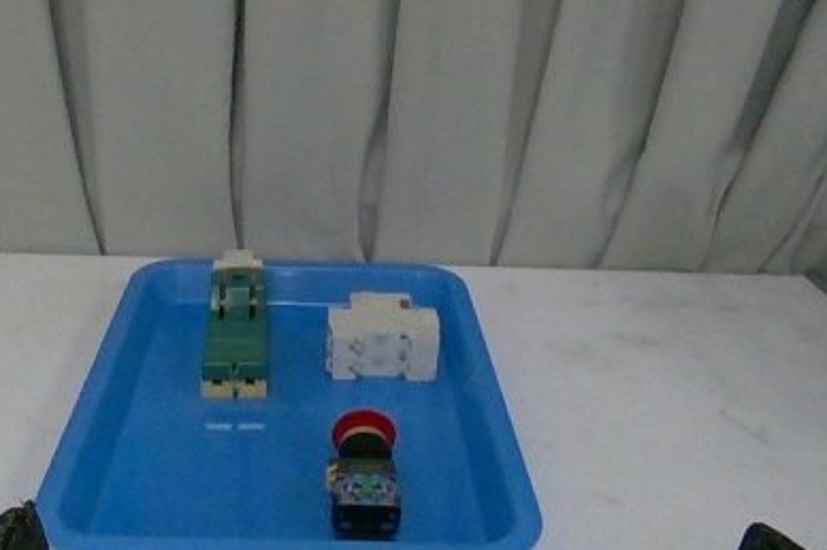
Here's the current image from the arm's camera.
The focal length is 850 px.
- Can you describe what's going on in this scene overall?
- A blue tray sits on a white surface in front of pale grey pleated fabric. Inside it are three electrical-looking parts: a green and cream one, a white block-shaped one, and a black one with a red round top. Dark tips poke in at the bottom corners of the view.
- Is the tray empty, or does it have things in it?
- It has things in it.
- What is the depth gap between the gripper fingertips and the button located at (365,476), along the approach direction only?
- Close to 0.286m.
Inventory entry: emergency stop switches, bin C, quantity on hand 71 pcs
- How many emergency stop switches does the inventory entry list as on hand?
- 71 pcs
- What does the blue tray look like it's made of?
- It looks like it's made of smooth, slightly shiny plastic.
